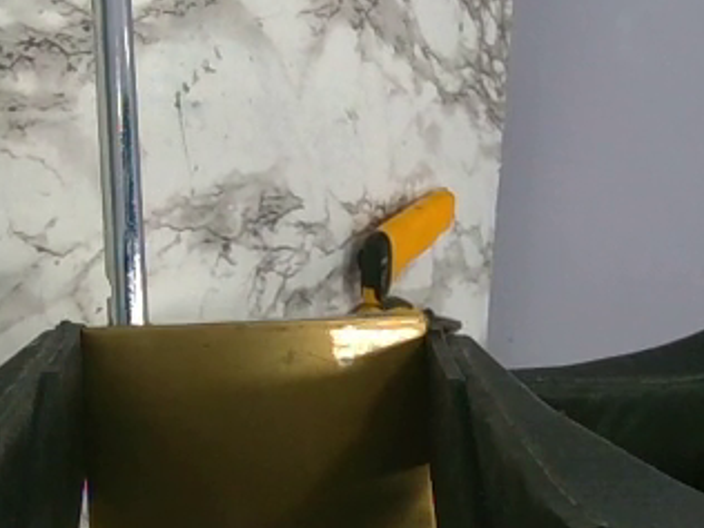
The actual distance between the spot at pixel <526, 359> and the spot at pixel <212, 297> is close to 16.0in.
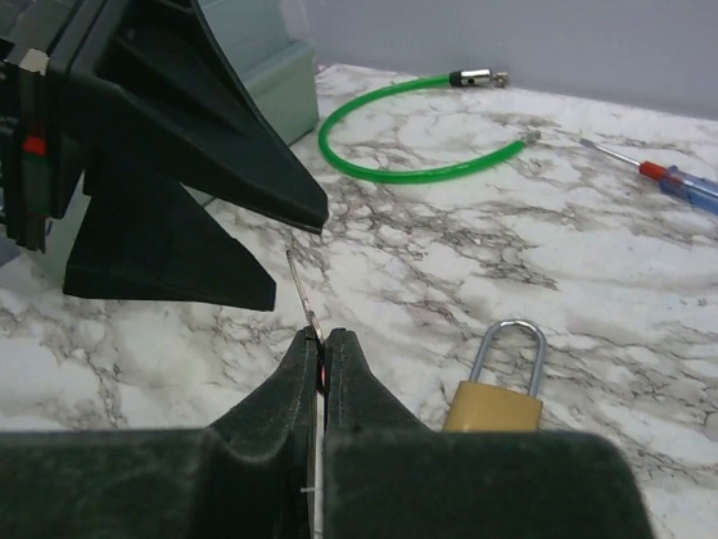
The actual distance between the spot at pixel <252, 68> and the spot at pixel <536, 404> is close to 18.7in.
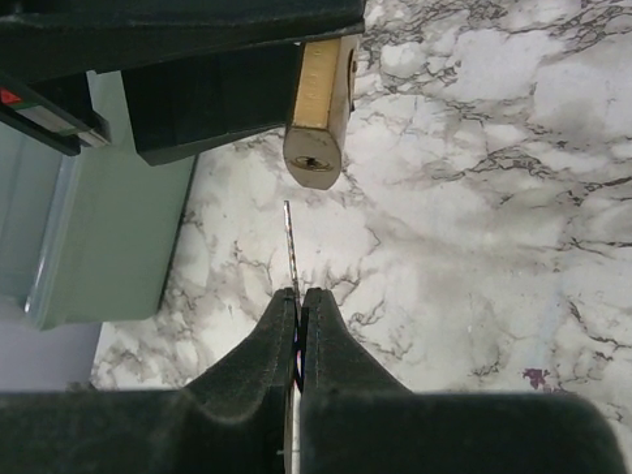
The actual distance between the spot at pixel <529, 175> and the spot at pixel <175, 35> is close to 7.5in.
